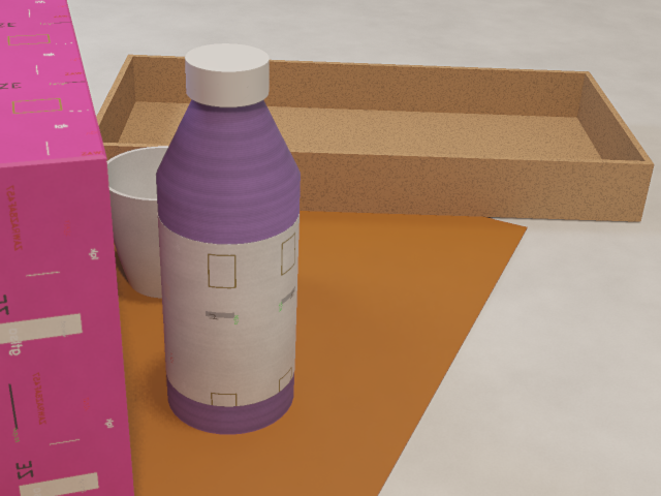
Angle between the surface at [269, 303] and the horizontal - 90 deg
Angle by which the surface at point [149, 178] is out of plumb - 7 deg
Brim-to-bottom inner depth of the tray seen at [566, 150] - 3.4 cm
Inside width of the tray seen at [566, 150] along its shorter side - 14.6 cm
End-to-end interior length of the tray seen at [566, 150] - 32.1 cm
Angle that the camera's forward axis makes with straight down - 60 deg
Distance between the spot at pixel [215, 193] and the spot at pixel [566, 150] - 37.1 cm
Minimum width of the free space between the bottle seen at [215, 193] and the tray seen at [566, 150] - 14.3 cm
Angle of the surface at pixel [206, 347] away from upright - 0 deg
